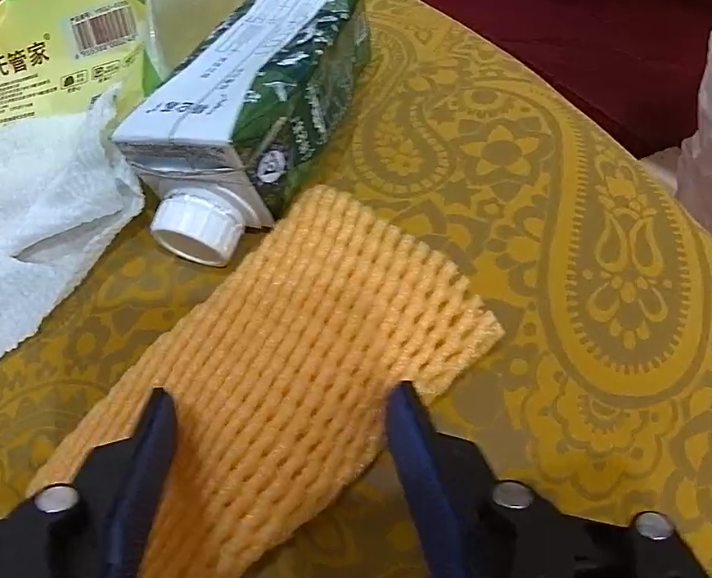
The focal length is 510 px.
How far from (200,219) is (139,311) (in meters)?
0.040

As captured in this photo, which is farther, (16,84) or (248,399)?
(16,84)

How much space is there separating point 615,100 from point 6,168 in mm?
567

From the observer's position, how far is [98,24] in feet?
0.600

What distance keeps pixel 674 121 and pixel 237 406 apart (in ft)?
1.781

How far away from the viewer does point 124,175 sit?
6.14 inches

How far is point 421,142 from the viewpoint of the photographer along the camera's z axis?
0.182m

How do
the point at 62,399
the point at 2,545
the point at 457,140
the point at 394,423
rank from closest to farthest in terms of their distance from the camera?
the point at 2,545 → the point at 394,423 → the point at 62,399 → the point at 457,140

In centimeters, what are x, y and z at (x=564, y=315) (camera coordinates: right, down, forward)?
(5.9, 0.8, 13.5)

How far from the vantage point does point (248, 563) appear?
109mm

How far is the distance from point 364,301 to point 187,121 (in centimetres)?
7.1

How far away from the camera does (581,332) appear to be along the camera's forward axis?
5.17 inches

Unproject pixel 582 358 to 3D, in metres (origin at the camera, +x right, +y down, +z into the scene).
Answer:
(0.062, 0.019, 0.127)

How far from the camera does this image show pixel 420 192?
168 mm

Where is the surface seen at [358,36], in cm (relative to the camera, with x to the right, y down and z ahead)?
(0.4, -10.6, 19.6)

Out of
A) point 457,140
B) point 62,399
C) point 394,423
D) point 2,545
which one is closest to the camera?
point 2,545

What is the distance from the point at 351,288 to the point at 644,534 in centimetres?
9.7

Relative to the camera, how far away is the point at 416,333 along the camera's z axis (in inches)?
5.25

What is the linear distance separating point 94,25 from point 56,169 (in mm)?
70

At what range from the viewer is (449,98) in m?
0.194

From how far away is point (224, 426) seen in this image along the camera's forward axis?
121mm

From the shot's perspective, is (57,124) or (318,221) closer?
(318,221)

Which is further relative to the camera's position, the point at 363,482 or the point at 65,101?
the point at 65,101
